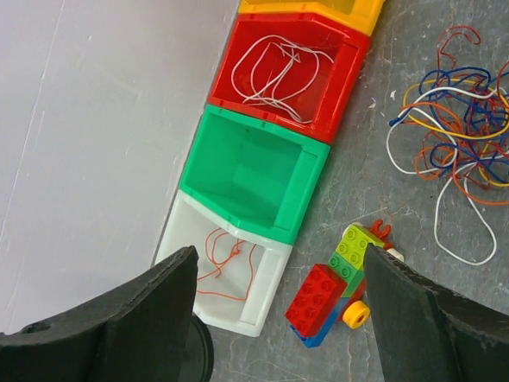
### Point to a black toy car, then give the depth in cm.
I can't find the black toy car in this picture.

